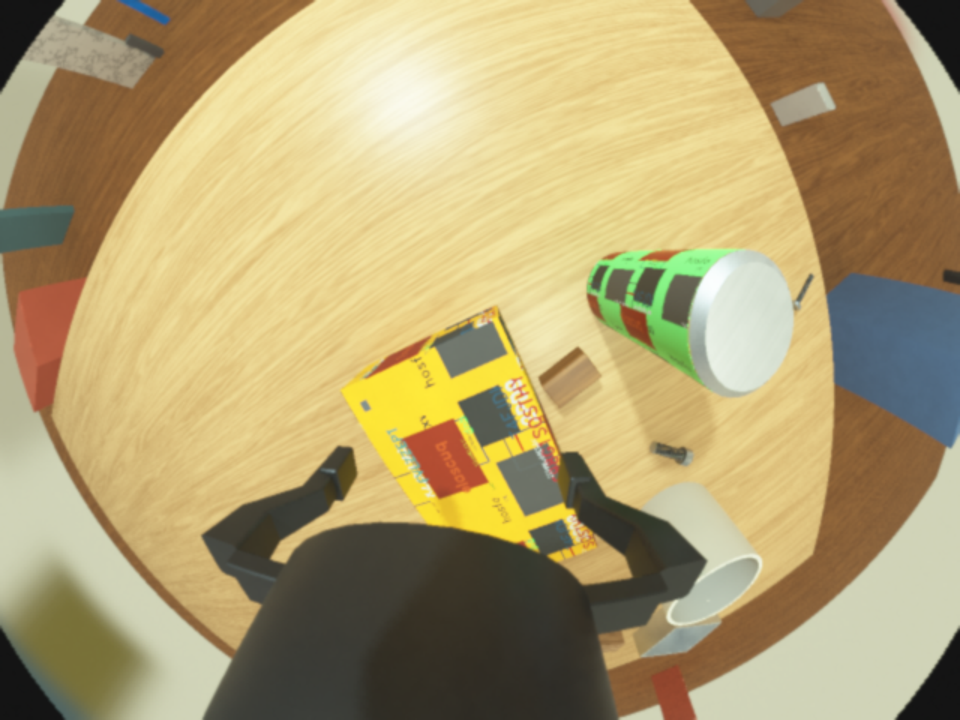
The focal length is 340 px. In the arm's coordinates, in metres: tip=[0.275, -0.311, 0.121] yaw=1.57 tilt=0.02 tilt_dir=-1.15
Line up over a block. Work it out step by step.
Block: pixel (569, 377)
Going straight down, the gripper lands at: (467, 391)
Error right in the picture: about 0.064 m
Error up in the picture: about -0.002 m
Picture right, in the arm's axes = (cos(yaw), sin(yaw)) = (cos(1.57), sin(1.57)) = (0.001, 1.000)
Picture up, in the arm's axes = (-sin(yaw), cos(yaw)) = (-1.000, 0.001)
Move = error right * picture right + error up * picture up = 0.064 * (0.001, 1.000) + (-0.002) * (-1.000, 0.001) = (0.002, 0.064) m
Target = tip + move = (0.275, -0.311) + (0.002, 0.064) = (0.277, -0.247) m
Length of the move = sqrt(0.002^2 + 0.064^2) = 0.064 m
Already lined up (within 0.02 m)? 0.064 >= 0.02, so no
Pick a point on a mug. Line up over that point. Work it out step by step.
Mug: pixel (713, 543)
Going straight down, the gripper lands at: (467, 391)
Error right in the picture: about 0.181 m
Error up in the picture: about -0.114 m
Picture right, in the arm's axes = (cos(yaw), sin(yaw)) = (cos(1.57), sin(1.57)) = (0.001, 1.000)
Picture up, in the arm's axes = (-sin(yaw), cos(yaw)) = (-1.000, 0.001)
Move = error right * picture right + error up * picture up = 0.181 * (0.001, 1.000) + (-0.114) * (-1.000, 0.001) = (0.114, 0.181) m
Target = tip + move = (0.275, -0.311) + (0.114, 0.181) = (0.389, -0.130) m
Length of the move = sqrt(0.114^2 + 0.181^2) = 0.214 m
Already lined up (within 0.02 m)? 0.214 >= 0.02, so no
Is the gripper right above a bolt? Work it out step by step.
Bolt: pixel (672, 452)
Going straight down, the gripper lands at: (467, 391)
Error right in the picture: about 0.162 m
Error up in the picture: about -0.069 m
Picture right, in the arm's axes = (cos(yaw), sin(yaw)) = (cos(1.57), sin(1.57)) = (0.001, 1.000)
Picture up, in the arm's axes = (-sin(yaw), cos(yaw)) = (-1.000, 0.001)
Move = error right * picture right + error up * picture up = 0.162 * (0.001, 1.000) + (-0.069) * (-1.000, 0.001) = (0.069, 0.162) m
Target = tip + move = (0.275, -0.311) + (0.069, 0.162) = (0.344, -0.149) m
Length of the move = sqrt(0.069^2 + 0.162^2) = 0.176 m
Lined up (within 0.02 m)? 0.176 >= 0.02, so no
